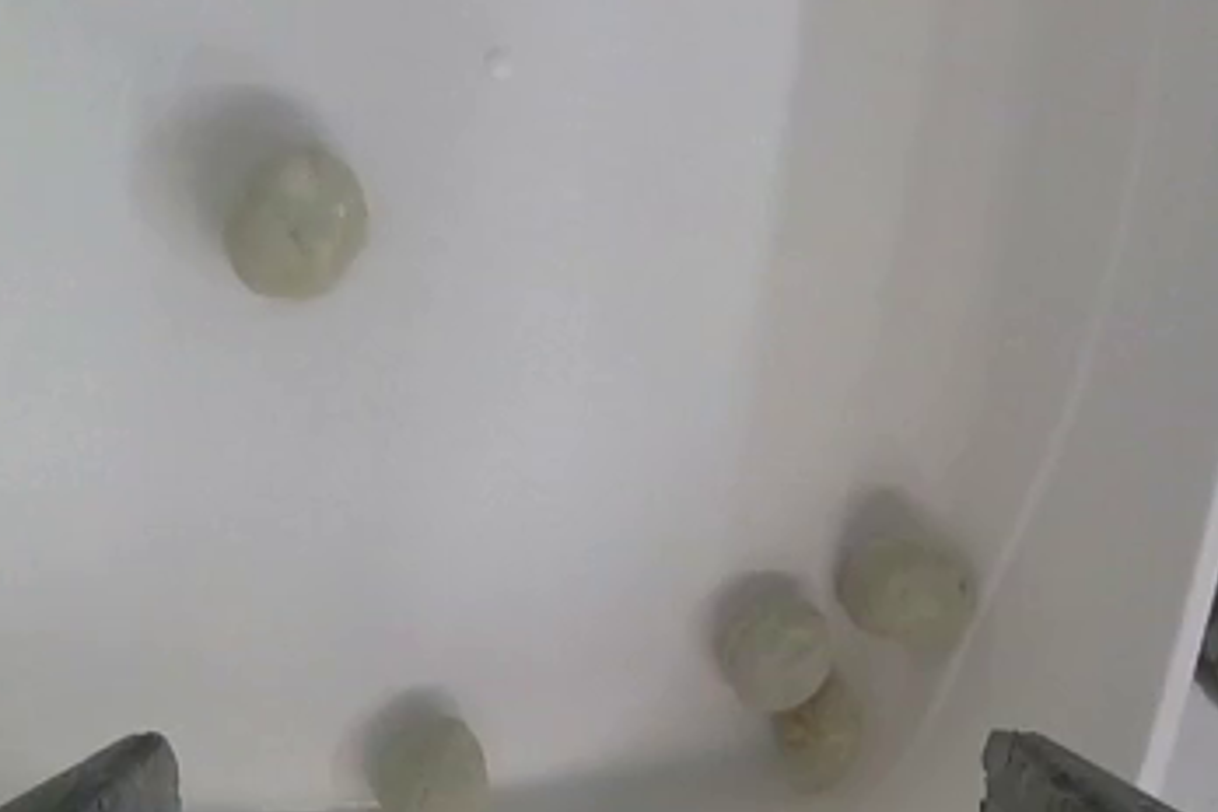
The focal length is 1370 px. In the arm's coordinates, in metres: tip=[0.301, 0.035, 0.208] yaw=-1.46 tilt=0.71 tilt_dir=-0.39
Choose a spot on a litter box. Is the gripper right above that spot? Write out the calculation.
Litter box: pixel (824, 131)
Going straight down, the gripper lands at: (276, 483)
Offset right in the picture ≈ 0.148 m
Offset up in the picture ≈ 0.082 m
Picture right, in the arm's axes = (cos(yaw), sin(yaw)) = (cos(-1.46), sin(-1.46)) = (0.111, -0.994)
Picture up, in the arm's axes = (-sin(yaw), cos(yaw)) = (0.994, 0.111)
Move = offset right × picture right + offset up × picture up = 0.148 × (0.111, -0.994) + 0.082 × (0.994, 0.111) = (0.098, -0.138) m
Goal = tip + move = (0.301, 0.035) + (0.098, -0.138) = (0.399, -0.103) m
Length of the move = √(0.098² + (-0.138)²) = 0.169 m
Lined up (within 0.02 m)? 0.169 ≥ 0.02, so no
